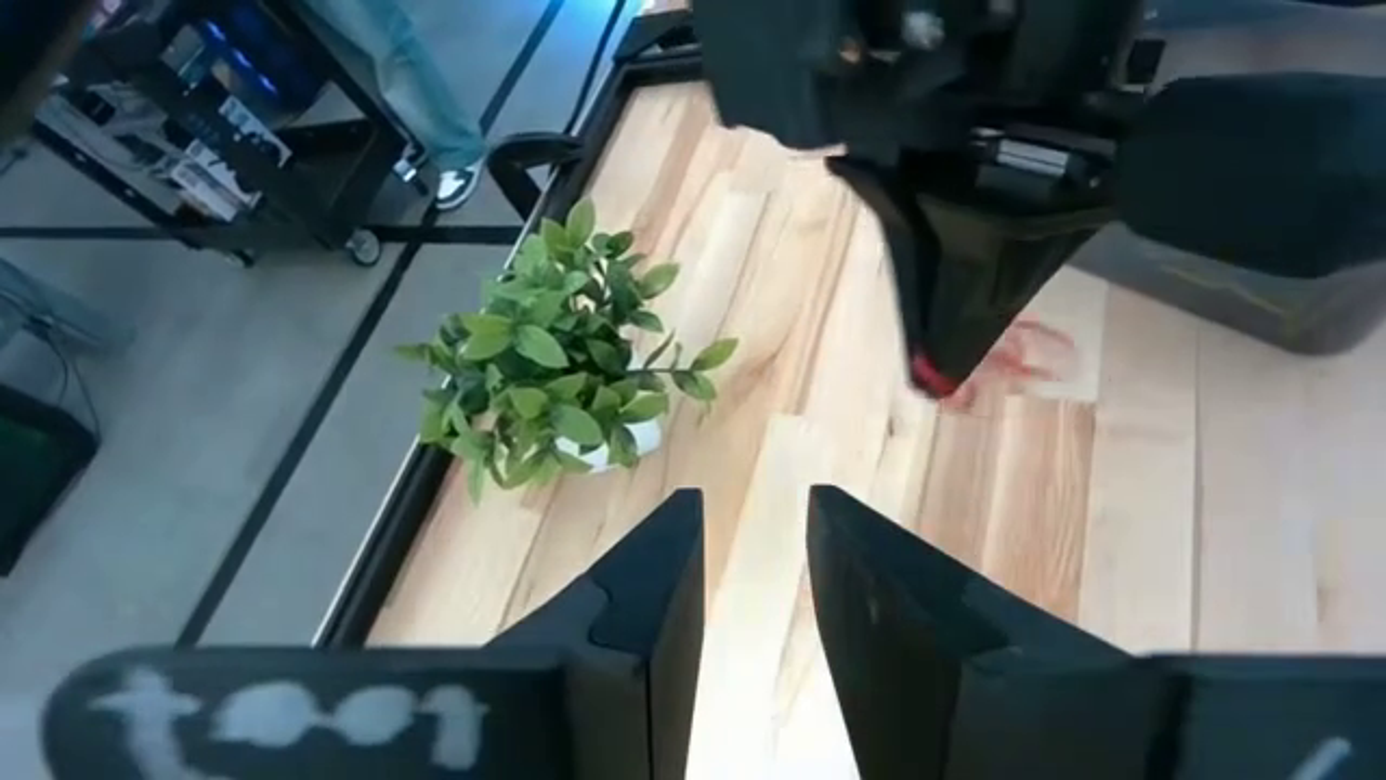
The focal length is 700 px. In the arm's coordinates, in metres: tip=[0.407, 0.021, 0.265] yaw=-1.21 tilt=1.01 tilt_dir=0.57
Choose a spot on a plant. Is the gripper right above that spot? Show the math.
Plant: pixel (546, 382)
Spot straight below the gripper: (907, 768)
Gap right in the picture ≈ -0.129 m
Gap up in the picture ≈ 0.153 m
Picture right, in the arm's axes = (cos(yaw), sin(yaw)) = (cos(-1.21), sin(-1.21)) = (0.353, -0.936)
Picture up, in the arm's axes = (-sin(yaw), cos(yaw)) = (0.936, 0.353)
Move = gap right · picture right + gap up · picture up = -0.129 · (0.353, -0.936) + 0.153 · (0.936, 0.353) = (0.098, 0.175) m
New position = tip + move = (0.407, 0.021) + (0.098, 0.175) = (0.505, 0.196) m
Distance to move = √(0.098² + 0.175²) = 0.201 m
Lined up (within 0.02 m)? 0.201 ≥ 0.02, so no
